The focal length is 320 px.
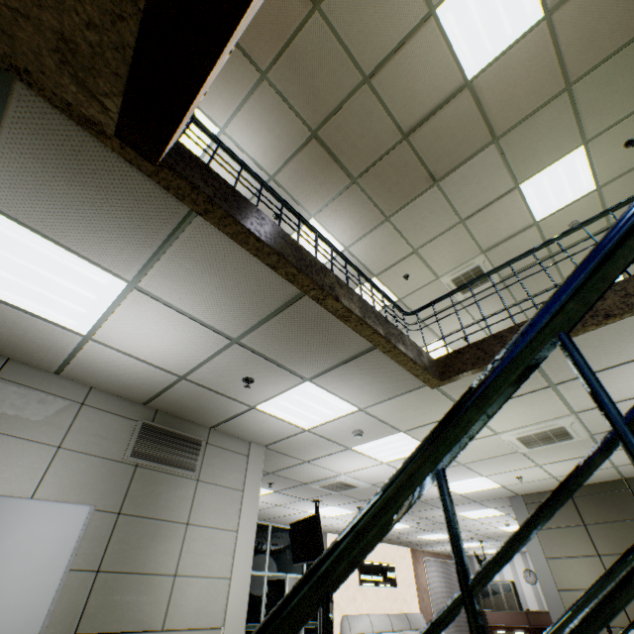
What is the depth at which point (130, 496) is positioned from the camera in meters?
3.56

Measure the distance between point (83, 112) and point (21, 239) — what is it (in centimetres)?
122

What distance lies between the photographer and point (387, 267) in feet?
22.6

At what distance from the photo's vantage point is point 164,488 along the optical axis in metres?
3.85

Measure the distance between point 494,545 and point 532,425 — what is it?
515 inches

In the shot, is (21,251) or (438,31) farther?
(438,31)

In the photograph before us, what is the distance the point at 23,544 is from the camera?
256 centimetres

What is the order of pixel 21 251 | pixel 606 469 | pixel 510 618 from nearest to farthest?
pixel 21 251, pixel 606 469, pixel 510 618

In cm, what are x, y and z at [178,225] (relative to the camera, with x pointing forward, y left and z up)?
(215, 94, 62)

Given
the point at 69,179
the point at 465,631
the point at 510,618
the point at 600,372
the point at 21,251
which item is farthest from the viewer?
the point at 465,631

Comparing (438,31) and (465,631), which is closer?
(438,31)

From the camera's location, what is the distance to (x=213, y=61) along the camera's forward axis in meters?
1.02

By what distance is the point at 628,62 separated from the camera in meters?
4.24

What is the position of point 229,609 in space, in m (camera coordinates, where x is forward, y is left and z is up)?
(3.74, 1.03, -3.45)

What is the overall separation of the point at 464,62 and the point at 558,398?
4537 millimetres

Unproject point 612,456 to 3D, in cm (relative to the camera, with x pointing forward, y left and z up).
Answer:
(542, -505, -238)

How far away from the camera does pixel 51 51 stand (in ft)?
4.18

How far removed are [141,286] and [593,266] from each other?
2.76m

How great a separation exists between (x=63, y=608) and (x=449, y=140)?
721 cm

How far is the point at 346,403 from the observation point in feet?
13.3

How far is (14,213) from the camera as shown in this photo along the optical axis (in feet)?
6.81

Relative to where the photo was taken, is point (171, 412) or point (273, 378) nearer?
point (273, 378)

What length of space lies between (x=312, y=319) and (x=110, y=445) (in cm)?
287
